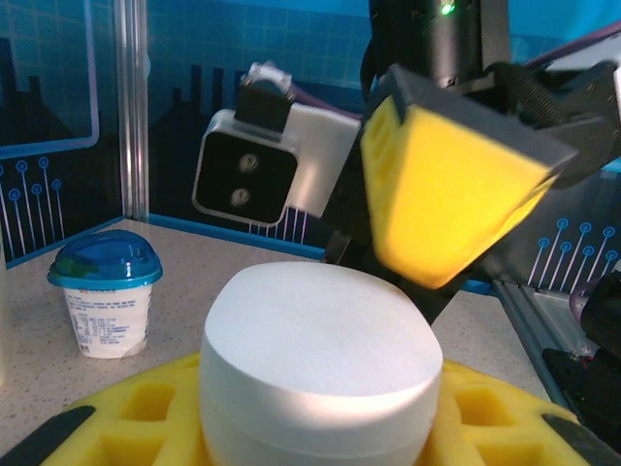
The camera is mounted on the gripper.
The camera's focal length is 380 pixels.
If the case at pixel (x=321, y=354) were picked up and set down at the cup, it would have traveled across the image to the left.
the case at pixel (x=321, y=354) is the destination; in depth from the camera, the cup goes closer
